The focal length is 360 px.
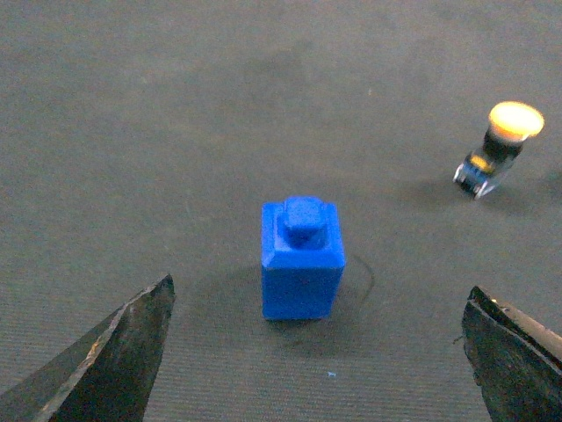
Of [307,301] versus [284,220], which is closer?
[284,220]

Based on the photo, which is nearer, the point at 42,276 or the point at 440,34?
the point at 42,276

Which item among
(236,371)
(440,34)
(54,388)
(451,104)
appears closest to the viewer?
(54,388)

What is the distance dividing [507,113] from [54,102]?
1.509 ft

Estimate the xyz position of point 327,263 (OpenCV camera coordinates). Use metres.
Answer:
(0.020, 0.023, 0.190)

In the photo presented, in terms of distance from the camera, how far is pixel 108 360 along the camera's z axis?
0.073m

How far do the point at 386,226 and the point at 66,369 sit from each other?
10.46 inches

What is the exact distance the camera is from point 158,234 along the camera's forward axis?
283mm

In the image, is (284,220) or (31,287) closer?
(284,220)

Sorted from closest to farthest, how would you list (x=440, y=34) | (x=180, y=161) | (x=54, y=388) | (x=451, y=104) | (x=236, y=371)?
(x=54, y=388), (x=236, y=371), (x=180, y=161), (x=451, y=104), (x=440, y=34)

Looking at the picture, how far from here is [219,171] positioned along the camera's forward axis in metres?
0.335

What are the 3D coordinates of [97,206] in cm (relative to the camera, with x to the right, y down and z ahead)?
(-16.3, -1.2, 29.9)

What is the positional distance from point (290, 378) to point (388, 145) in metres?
0.259

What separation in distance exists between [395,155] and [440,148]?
0.177 ft

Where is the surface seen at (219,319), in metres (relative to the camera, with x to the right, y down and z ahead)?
(-0.047, 0.067, 0.240)

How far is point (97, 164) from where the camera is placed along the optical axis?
0.333 meters

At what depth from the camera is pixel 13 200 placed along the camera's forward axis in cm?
29.8

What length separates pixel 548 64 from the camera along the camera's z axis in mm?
544

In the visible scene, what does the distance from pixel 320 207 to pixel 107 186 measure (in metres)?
0.219

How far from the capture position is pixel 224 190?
319 mm

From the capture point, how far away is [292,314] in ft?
0.771

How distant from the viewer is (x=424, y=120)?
0.414 m

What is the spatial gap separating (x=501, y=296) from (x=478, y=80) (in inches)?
14.13
